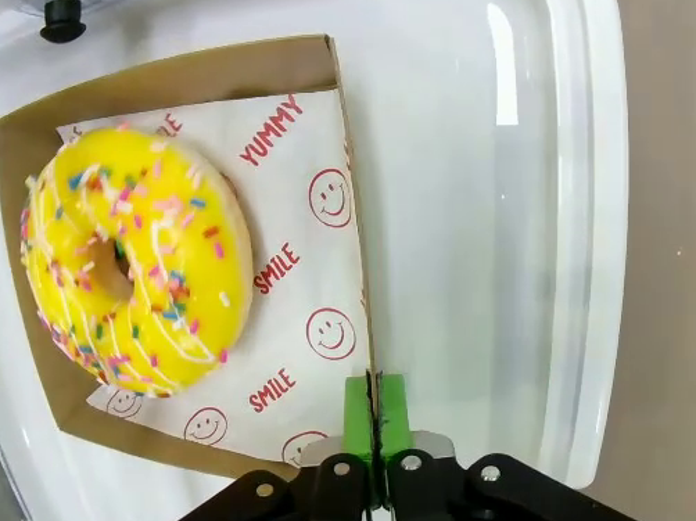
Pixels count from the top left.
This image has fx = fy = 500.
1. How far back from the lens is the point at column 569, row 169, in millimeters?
117 millimeters
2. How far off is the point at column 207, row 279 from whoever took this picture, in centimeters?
13.4 centimeters
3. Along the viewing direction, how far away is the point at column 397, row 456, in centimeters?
10.5 centimeters
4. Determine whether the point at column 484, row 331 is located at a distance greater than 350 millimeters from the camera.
No
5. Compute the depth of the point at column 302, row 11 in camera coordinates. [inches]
5.6 inches
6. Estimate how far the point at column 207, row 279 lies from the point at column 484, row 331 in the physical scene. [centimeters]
8.5 centimeters
